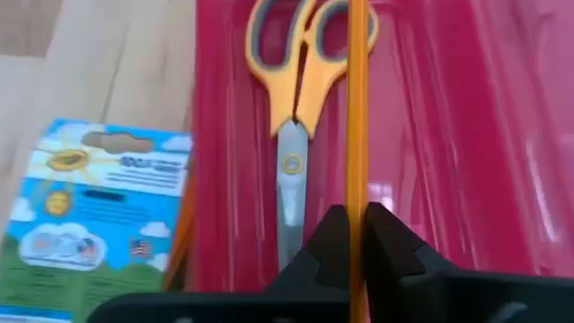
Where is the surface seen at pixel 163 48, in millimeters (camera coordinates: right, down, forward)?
(-74, -69, 211)

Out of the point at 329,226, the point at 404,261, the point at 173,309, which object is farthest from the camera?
the point at 329,226

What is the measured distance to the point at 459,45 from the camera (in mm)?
190

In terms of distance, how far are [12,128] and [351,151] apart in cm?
19.7

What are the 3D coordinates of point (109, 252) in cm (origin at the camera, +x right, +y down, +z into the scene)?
(-7.7, 4.0, 15.2)

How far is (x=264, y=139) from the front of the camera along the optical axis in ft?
0.616

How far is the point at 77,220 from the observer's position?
0.509 feet

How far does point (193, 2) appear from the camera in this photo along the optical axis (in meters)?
0.221

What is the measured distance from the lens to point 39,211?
15.6cm

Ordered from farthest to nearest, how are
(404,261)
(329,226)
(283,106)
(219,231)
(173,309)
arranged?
(283,106), (219,231), (329,226), (404,261), (173,309)

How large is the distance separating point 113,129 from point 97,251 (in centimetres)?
5.7

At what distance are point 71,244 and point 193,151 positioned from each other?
0.065m

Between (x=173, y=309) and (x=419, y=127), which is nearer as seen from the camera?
(x=173, y=309)

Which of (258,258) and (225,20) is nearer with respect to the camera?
(258,258)

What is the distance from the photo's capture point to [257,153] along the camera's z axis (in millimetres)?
186

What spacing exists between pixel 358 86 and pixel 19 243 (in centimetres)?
15.7

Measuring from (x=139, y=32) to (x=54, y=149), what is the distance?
0.091 metres

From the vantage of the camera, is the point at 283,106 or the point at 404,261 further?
the point at 283,106

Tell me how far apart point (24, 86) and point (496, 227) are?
27.1cm

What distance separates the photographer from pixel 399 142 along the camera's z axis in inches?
7.36

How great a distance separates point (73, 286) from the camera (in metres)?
0.149

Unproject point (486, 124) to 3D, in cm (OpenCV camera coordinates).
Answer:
(10.8, -2.0, 17.7)

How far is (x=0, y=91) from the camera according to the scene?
8.05 inches
